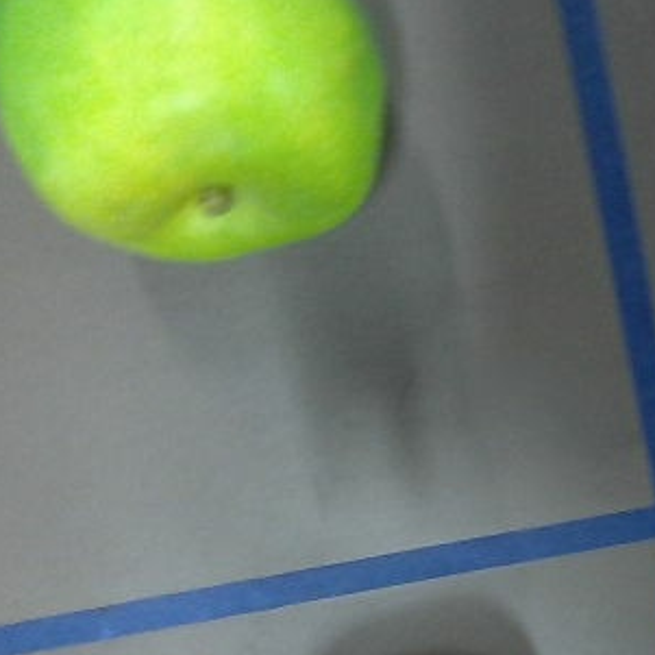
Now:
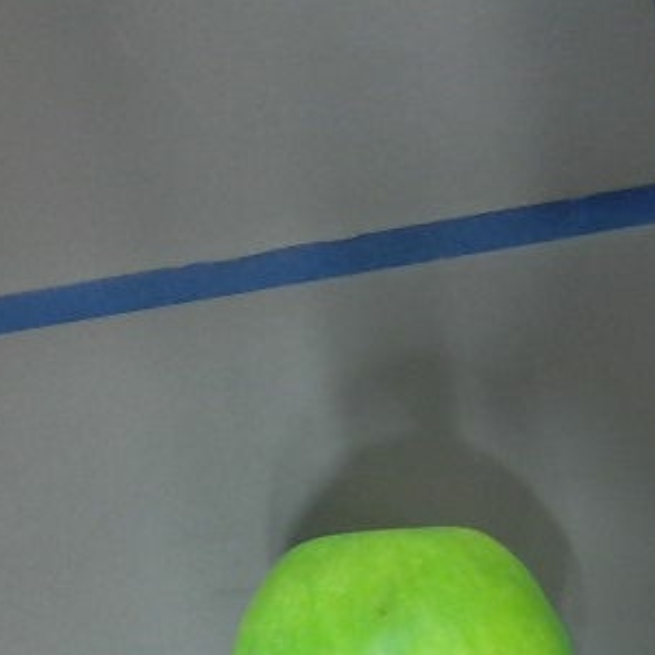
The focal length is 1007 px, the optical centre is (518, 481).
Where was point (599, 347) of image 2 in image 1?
out of view
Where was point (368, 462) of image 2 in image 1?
out of view
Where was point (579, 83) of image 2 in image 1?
out of view
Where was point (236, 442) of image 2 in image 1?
out of view
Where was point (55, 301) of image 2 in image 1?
out of view
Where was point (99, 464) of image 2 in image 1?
out of view
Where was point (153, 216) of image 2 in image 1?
out of view
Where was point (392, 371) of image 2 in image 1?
out of view
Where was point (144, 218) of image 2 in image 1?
out of view
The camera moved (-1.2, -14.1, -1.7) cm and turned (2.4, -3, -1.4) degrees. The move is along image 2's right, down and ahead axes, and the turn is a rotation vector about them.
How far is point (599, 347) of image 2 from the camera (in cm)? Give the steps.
Same point in image 1: out of view, so can't triangulate
Depth by eye ≈ 25.8 cm
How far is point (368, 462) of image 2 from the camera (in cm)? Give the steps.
Same point in image 1: out of view, so can't triangulate
Depth by eye ≈ 26.4 cm
